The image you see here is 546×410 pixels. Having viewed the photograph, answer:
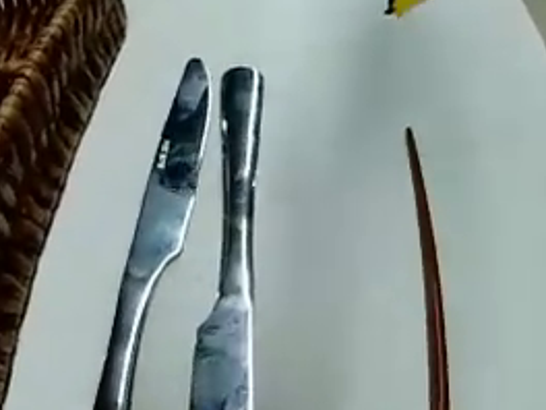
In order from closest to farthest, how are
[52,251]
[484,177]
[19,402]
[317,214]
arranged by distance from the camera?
[19,402]
[52,251]
[317,214]
[484,177]

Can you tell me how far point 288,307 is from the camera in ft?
0.487

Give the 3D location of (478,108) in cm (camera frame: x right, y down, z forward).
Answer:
(11.4, -5.6, 22.0)

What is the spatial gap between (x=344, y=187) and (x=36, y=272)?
12.4 centimetres

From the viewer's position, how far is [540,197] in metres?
0.198

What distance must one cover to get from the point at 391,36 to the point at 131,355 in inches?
8.56

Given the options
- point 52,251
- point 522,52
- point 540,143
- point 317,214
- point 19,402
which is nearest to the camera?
point 19,402

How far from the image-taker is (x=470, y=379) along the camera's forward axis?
14.5 cm

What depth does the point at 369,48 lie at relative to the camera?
227mm

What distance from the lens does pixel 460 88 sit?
0.225 meters

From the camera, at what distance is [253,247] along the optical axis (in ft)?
0.518

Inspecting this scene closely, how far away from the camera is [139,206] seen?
15.9 centimetres

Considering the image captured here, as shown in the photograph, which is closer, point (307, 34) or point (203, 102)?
point (203, 102)

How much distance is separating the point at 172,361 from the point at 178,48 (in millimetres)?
150

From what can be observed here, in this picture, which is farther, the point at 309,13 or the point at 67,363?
the point at 309,13

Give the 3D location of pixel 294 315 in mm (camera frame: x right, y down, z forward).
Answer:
(8, 38, 147)

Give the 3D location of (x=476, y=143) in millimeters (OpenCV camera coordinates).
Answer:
(104, -34, 206)

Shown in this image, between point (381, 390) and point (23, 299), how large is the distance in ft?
0.424

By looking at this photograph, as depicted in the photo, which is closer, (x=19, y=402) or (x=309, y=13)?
(x=19, y=402)

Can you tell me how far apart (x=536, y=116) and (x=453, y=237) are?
0.404 feet

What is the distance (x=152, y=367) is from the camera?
0.428 feet

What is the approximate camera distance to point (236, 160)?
17.5 cm
